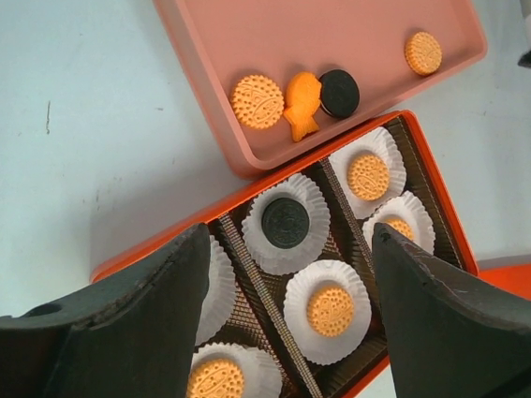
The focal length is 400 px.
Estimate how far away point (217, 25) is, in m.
0.355
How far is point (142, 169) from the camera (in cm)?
33.4
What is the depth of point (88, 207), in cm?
31.4
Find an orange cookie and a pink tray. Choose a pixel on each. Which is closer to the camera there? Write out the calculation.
Orange cookie: at (258, 97), depth ≈ 35.2 cm
Pink tray: at (313, 13), depth ≈ 39.9 cm
Comparison: 35.2 < 39.9
Closer to the camera: orange cookie
